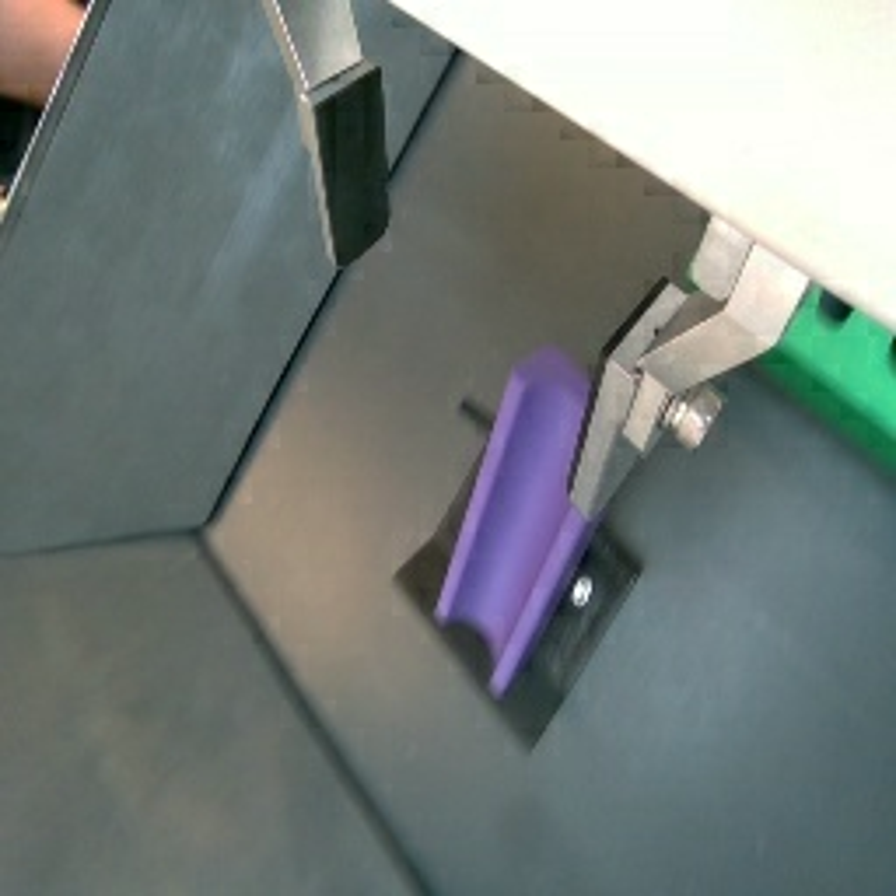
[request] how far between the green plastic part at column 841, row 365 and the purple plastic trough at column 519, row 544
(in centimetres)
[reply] approximately 17.4 cm
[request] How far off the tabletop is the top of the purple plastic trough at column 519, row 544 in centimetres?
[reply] approximately 12.0 cm
